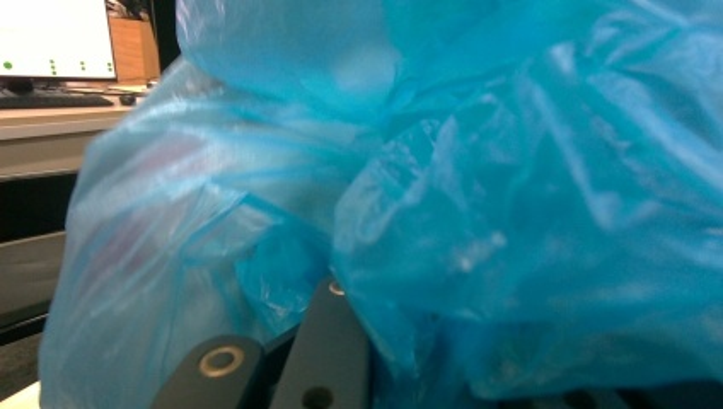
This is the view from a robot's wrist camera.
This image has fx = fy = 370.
please estimate depth for point (60, 242) Answer: about 1.14 meters
How far back from the lens is point (28, 287)? Answer: about 0.95 meters
Of point (45, 247) and the monitor at (55, 40), which is a longer way from the camera? Answer: the monitor at (55, 40)
Is it more than 0.6 meters from the camera to point (41, 33)? Answer: yep
What is the direct line distance between the monitor at (55, 40) and point (28, 287)? Answer: about 1.17 meters
Say which is nearer to the lens: point (19, 138) or point (106, 89). Answer: point (19, 138)
Calculate the distance from point (46, 258) to point (41, 33). Answer: about 1.03 meters
At what distance from the camera does point (46, 258) appear? Answer: about 1.06 meters
